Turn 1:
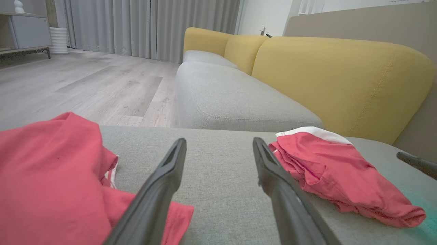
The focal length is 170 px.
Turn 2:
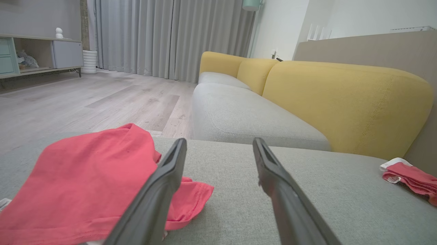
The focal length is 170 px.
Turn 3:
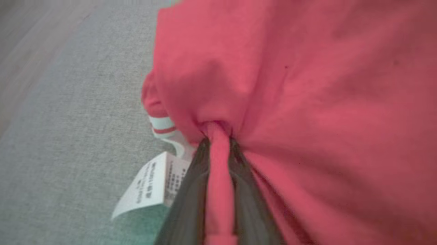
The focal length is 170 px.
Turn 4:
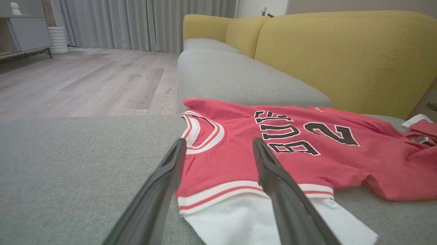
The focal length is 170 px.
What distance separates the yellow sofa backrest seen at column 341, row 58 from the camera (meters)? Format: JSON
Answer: {"result_m": 0.674}
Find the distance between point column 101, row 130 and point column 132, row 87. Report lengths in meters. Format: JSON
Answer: {"result_m": 1.353}
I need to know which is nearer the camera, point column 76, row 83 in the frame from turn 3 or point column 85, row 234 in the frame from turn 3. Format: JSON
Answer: {"result": "point column 85, row 234 in the frame from turn 3"}
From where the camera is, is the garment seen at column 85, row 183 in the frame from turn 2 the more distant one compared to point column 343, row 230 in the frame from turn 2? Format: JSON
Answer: {"result": false}
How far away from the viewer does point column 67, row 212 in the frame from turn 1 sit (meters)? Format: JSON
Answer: {"result_m": 0.103}
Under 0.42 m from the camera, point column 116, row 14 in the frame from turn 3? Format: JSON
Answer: {"result": true}
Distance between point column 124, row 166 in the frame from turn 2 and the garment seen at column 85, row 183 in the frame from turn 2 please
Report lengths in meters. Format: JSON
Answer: {"result_m": 0.052}
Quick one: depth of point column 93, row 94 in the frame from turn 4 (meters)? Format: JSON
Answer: {"result_m": 1.233}
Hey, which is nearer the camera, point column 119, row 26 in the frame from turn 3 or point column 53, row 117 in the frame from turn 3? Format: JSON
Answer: {"result": "point column 53, row 117 in the frame from turn 3"}
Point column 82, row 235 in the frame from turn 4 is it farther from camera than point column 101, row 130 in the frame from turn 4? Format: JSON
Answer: {"result": false}
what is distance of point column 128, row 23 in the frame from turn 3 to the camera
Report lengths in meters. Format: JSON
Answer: {"result_m": 0.167}
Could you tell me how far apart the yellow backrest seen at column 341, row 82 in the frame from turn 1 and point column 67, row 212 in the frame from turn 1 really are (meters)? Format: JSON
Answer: {"result_m": 0.878}
